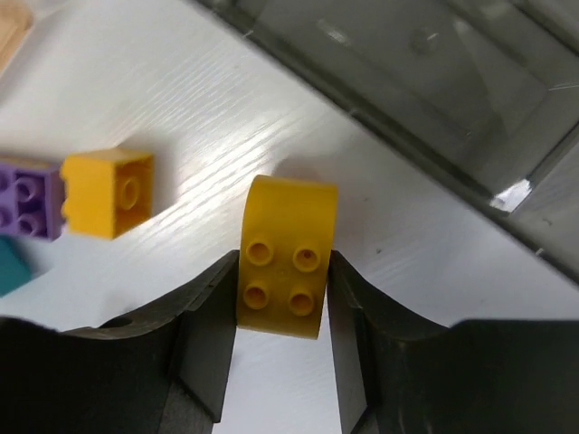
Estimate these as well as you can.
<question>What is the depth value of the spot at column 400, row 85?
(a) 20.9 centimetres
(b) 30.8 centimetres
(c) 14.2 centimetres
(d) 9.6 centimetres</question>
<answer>c</answer>
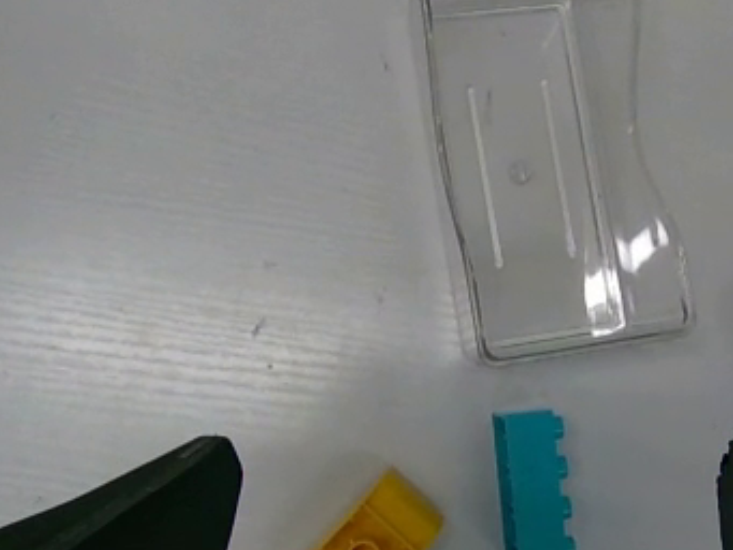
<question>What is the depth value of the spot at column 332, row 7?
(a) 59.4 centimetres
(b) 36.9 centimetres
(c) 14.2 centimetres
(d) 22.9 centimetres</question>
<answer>b</answer>
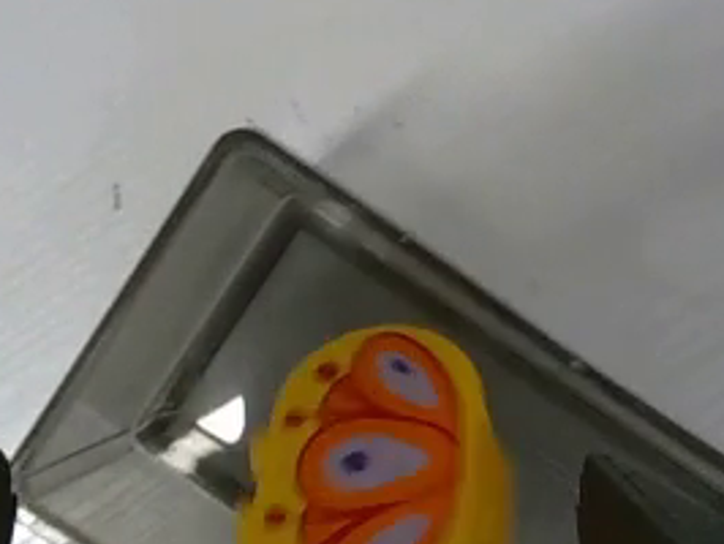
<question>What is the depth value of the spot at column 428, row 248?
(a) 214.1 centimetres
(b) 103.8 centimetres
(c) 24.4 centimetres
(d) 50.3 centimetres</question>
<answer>c</answer>
